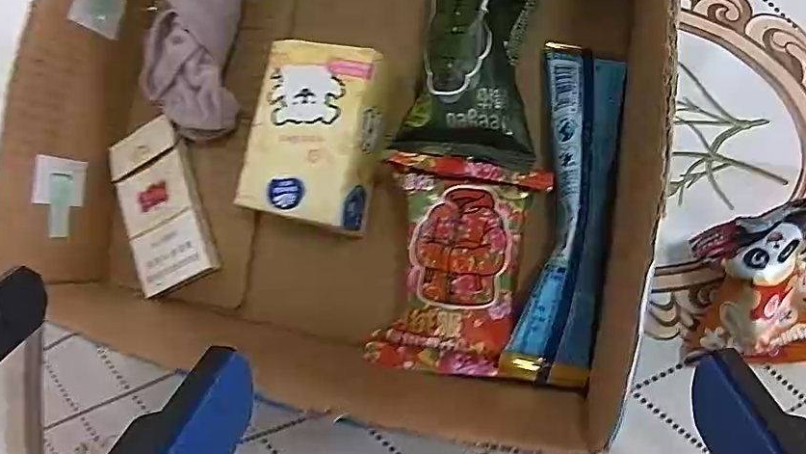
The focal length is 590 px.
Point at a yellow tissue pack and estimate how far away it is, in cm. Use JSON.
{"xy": [310, 137], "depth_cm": 29.1}
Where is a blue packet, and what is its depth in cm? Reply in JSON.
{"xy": [576, 210], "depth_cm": 27.3}
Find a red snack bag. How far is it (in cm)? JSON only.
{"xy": [461, 273], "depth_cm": 28.4}
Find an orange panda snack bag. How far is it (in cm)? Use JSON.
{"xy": [759, 293], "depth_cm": 24.7}
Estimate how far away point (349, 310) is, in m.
0.323
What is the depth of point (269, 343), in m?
0.290
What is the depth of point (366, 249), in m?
0.325
